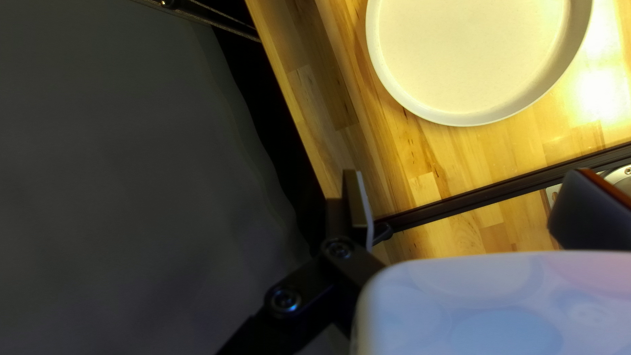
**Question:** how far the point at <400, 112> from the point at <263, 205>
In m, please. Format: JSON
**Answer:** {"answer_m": 0.267}

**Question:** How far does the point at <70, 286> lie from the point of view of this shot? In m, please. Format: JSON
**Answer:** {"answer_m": 0.302}

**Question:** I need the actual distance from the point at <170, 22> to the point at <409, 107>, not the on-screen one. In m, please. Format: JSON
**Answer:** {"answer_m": 0.370}

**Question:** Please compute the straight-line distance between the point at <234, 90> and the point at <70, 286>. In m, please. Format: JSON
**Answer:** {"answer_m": 0.408}

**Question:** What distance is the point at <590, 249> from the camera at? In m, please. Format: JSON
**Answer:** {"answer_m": 0.128}

